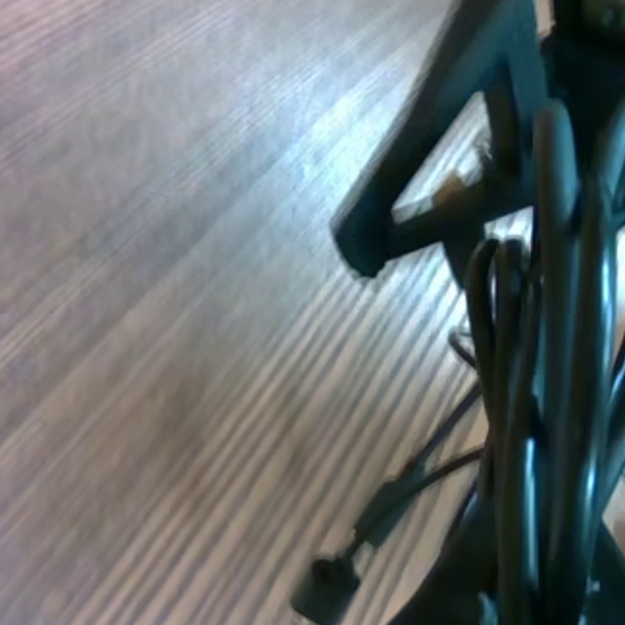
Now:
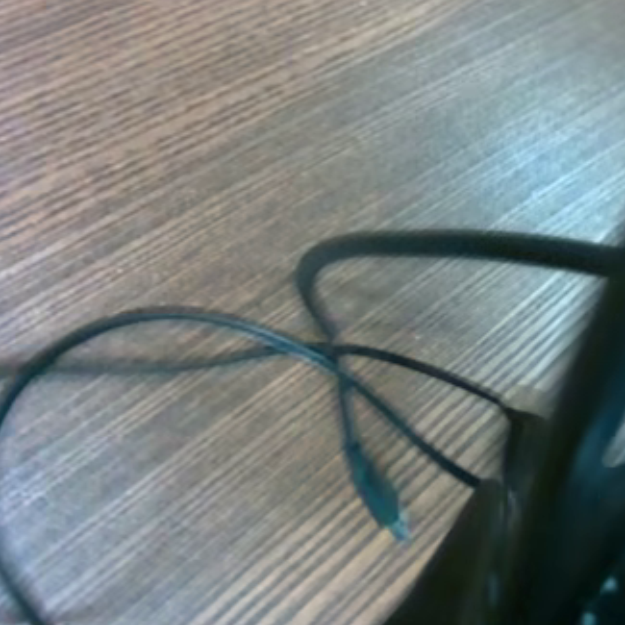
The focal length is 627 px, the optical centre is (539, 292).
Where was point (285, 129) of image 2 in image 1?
[54, 62]
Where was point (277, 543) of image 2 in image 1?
[181, 474]
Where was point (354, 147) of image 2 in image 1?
[140, 73]
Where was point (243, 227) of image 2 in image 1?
[38, 169]
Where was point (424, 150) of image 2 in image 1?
[216, 70]
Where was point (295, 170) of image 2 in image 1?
[79, 103]
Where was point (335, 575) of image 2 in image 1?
[251, 490]
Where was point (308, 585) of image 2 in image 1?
[227, 506]
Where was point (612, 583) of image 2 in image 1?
on the gripper
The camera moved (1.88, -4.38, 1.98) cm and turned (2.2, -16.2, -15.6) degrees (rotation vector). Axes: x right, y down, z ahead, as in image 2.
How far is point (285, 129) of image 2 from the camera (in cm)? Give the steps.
Same point in image 1: (54, 62)
Lens distortion: too large to triangulate
Depth ≈ 23.2 cm
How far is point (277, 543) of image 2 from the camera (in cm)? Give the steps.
Same point in image 1: (181, 474)
Lens distortion: small
Corrected for the turn = (181, 474) rotated by (-2.2, 16.2, 15.6) degrees = (351, 408)
Disparity in y = 408 - 543 = -135 px
Pixels from centre = 408 - 292 = 116 px
Depth = (focal length · move down - pixels from centre · move ahead) / disparity = (627 · (-4.38) - 116 · 1.98) / (-135) = (-2746.26 - 229.68) / (-135) = -2975.94 / (-135) = 22.0 cm
